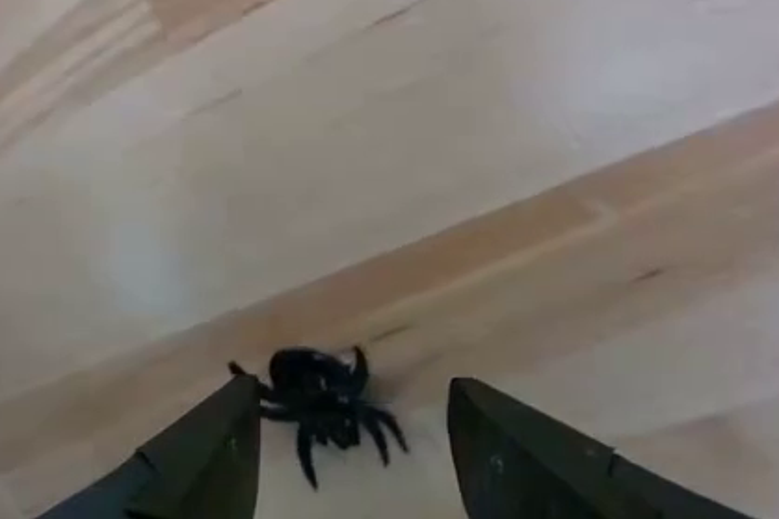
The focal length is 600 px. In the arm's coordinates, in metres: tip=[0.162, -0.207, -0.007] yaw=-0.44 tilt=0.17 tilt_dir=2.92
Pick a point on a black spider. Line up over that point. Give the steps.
Black spider: pixel (316, 393)
Going straight down, the gripper lands at: (359, 396)
Gap right in the picture ≈ -0.008 m
Gap up in the picture ≈ 0.001 m
Picture right, in the arm's axes = (cos(yaw), sin(yaw)) = (cos(-0.44), sin(-0.44)) = (0.905, -0.426)
Picture up, in the arm's axes = (-sin(yaw), cos(yaw)) = (0.426, 0.905)
Move = gap right × picture right + gap up × picture up = -0.008 × (0.905, -0.426) + 0.001 × (0.426, 0.905) = (-0.007, 0.004) m
Target = tip + move = (0.162, -0.207) + (-0.007, 0.004) = (0.155, -0.203) m
Length of the move = √((-0.007)² + 0.004²) = 0.008 m
Lined up already (within 0.02 m)? 0.008 < 0.02, so yes
